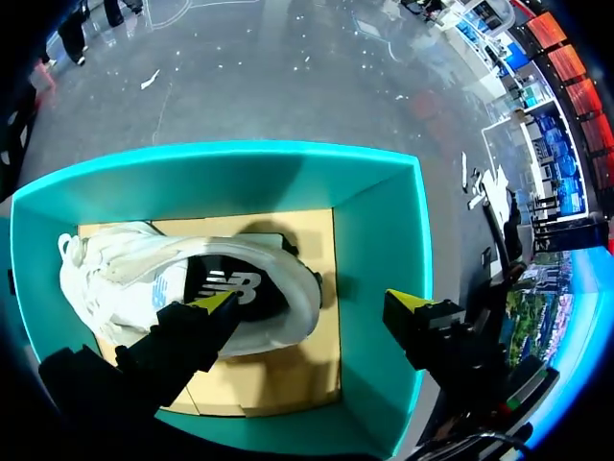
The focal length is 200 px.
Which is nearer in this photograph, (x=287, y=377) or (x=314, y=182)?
(x=314, y=182)

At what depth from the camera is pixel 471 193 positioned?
1.587m

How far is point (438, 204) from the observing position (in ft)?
1.012

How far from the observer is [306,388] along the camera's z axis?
200mm

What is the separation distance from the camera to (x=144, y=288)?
0.094m

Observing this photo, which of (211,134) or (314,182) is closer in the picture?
(314,182)

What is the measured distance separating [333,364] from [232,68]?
439mm

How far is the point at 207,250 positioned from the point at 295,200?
8.8 centimetres

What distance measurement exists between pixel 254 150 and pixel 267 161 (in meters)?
0.011

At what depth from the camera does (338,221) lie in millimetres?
220

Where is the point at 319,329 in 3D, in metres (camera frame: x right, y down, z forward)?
(0.010, 0.129, 0.216)

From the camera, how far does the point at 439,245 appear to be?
29.9 cm

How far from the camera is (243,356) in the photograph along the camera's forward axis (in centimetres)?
18.5

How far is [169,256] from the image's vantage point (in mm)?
104

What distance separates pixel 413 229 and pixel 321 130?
196 millimetres

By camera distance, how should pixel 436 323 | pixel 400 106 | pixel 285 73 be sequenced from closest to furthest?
1. pixel 436 323
2. pixel 285 73
3. pixel 400 106

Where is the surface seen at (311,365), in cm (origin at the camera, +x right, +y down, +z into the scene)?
(0.0, 17.9, 20.6)

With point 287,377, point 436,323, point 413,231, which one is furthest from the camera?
point 287,377

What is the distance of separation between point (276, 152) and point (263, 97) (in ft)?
0.682

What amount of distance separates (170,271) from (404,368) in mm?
177

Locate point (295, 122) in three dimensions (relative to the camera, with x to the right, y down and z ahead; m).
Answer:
(-0.020, -0.129, 0.245)

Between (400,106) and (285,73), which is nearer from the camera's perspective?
(285,73)

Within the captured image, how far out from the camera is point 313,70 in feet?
0.874
